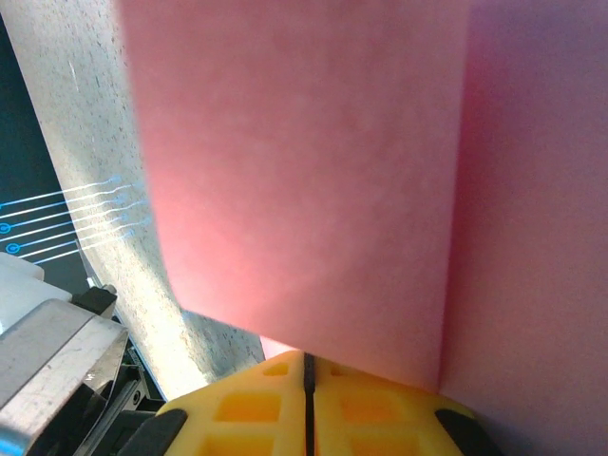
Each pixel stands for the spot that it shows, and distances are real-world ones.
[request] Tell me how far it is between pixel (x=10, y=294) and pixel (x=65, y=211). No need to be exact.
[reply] Pixel (x=65, y=211) lies at a distance from pixel (x=10, y=294) of about 0.59m.
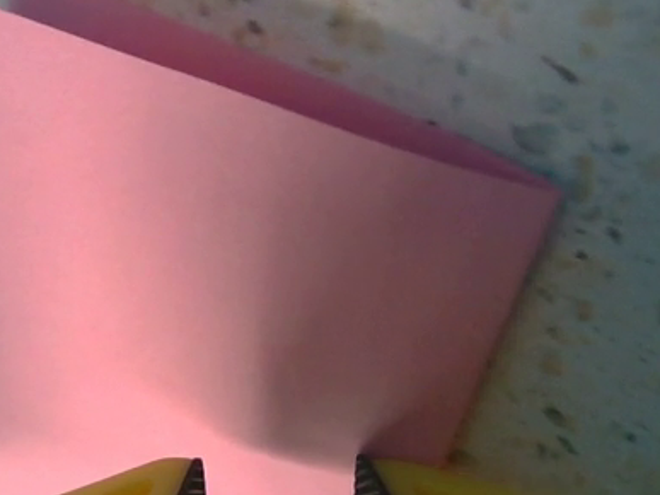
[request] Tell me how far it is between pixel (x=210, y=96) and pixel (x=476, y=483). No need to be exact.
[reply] Pixel (x=476, y=483) lies at a distance from pixel (x=210, y=96) of about 0.06m.
